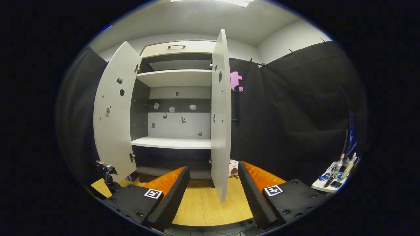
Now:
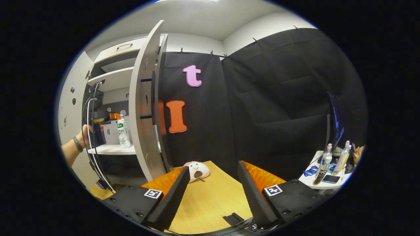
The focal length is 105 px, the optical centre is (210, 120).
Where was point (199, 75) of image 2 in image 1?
[241, 82]
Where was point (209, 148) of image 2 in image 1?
[244, 150]
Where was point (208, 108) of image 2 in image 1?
[248, 113]
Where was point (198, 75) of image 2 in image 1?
[240, 81]
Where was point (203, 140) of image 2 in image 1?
[241, 142]
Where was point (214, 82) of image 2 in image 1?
[254, 89]
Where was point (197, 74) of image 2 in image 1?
[239, 80]
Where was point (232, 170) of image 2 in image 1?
hidden
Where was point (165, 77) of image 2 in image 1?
hidden
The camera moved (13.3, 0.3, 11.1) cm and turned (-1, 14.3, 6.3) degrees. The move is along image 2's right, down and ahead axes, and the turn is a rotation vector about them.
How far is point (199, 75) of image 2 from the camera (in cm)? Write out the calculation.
In image 1: (241, 82)
Lens distortion: too large to triangulate
Depth by eye: about 98.6 cm
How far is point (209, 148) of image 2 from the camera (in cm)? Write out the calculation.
In image 1: (244, 150)
Lens distortion: too large to triangulate
Depth by eye: about 96.4 cm
